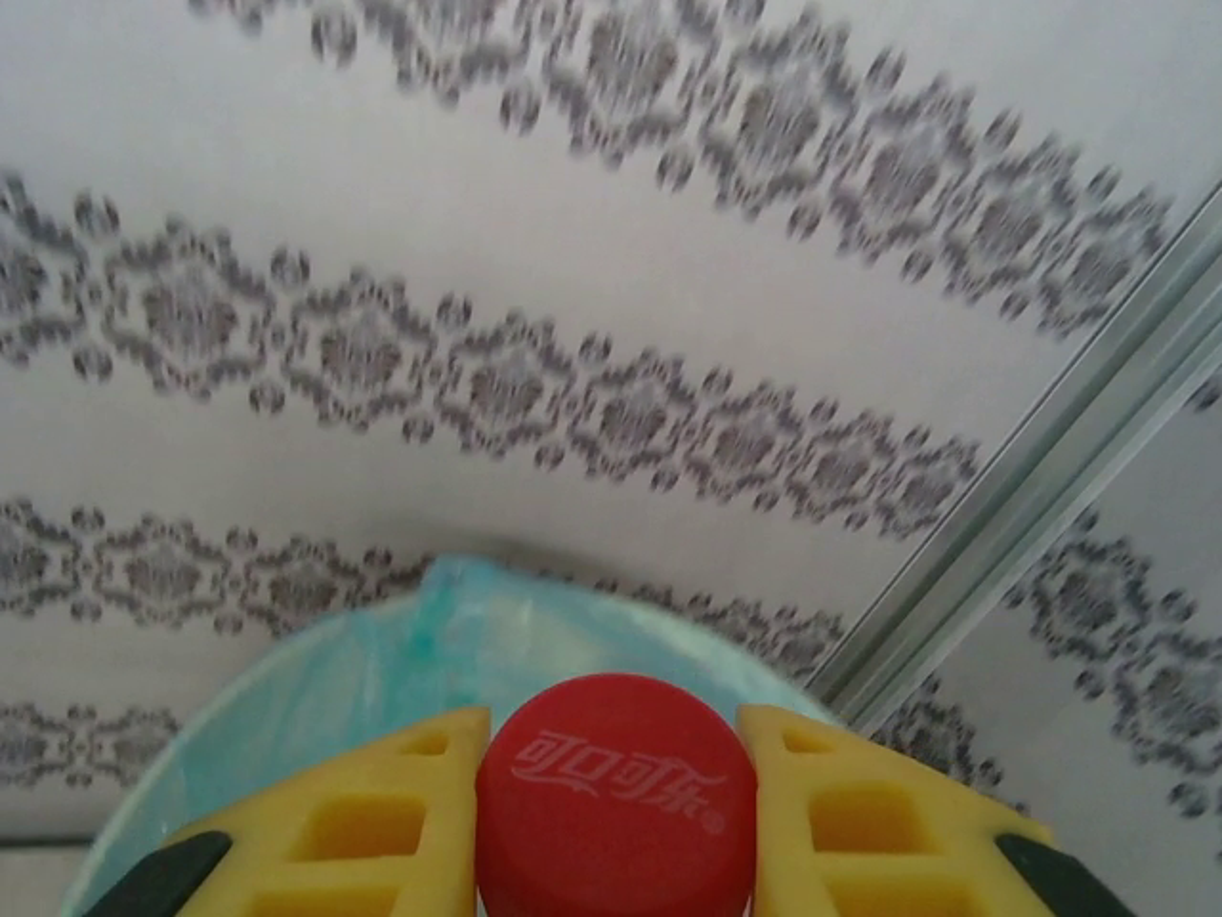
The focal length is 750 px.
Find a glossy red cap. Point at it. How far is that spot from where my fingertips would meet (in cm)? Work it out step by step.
Where the fingertips would meet: at (616, 750), depth ~ 9.3 cm
Glossy red cap: at (617, 788), depth ~ 7.6 cm
Ahead = object depth - fingertip depth = 7.6 - 9.3 = -1.7 cm
Right of the fingertips ~ 0.0 cm
Down from the fingertips ~ -0.3 cm
Total distance = sqrt(ahead**2 + right**2 + down**2) = sqrt((-1.7)**2 + 0.0**2 + (-0.3)**2) = 1.7 cm
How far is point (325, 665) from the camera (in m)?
0.23
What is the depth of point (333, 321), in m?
0.28
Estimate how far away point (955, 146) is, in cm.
28.9
